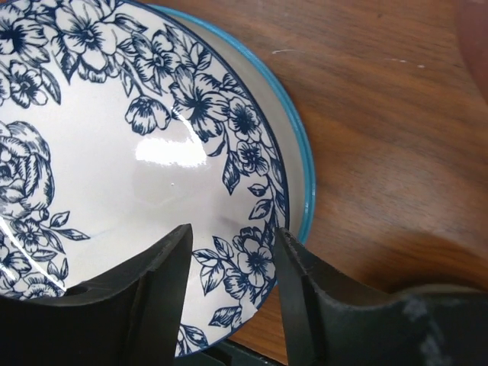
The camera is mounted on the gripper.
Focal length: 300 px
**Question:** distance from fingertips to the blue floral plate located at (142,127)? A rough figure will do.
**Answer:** roughly 7cm

